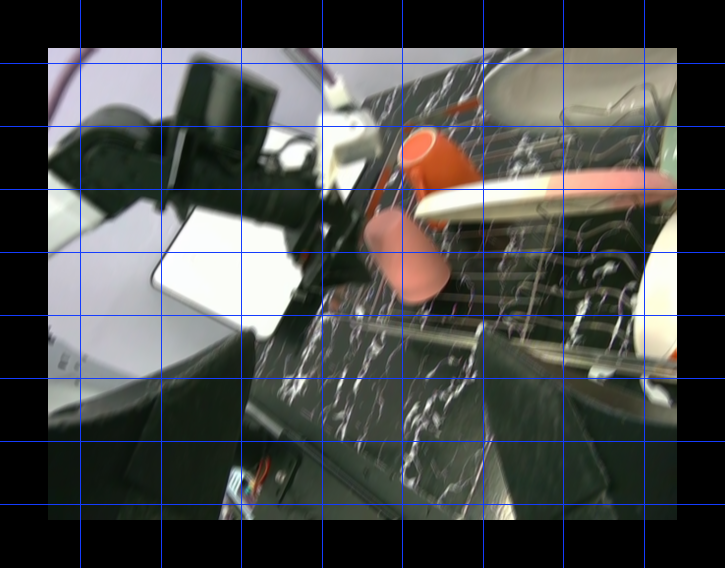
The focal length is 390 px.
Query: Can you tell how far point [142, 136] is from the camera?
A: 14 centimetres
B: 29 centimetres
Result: B
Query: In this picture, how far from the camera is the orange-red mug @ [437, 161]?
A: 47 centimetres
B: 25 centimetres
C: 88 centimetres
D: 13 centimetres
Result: A
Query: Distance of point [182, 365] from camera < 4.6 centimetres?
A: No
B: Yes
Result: A
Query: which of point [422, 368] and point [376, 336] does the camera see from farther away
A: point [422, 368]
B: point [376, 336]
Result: B
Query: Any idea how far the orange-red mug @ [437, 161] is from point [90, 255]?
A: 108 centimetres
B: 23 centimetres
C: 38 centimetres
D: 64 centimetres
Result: D
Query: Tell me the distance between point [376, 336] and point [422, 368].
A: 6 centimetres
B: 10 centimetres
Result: B
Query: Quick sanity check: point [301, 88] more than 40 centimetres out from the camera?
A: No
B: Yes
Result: B
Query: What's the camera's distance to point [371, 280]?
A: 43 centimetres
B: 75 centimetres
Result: A
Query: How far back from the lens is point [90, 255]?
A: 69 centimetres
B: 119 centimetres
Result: A
